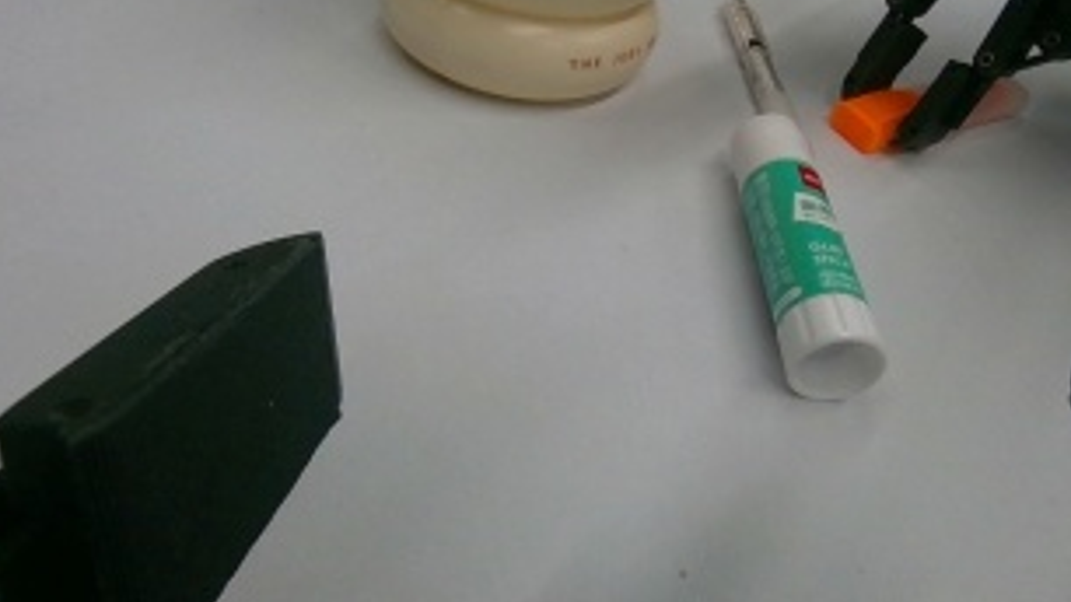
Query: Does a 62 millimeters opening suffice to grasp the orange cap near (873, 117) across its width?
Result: Yes.
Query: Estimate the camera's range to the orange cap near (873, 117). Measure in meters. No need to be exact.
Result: Approximately 0.30 meters.
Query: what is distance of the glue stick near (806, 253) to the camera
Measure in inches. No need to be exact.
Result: Approximately 8 inches.
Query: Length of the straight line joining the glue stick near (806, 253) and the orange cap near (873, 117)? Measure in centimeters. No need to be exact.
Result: Approximately 12 centimeters.
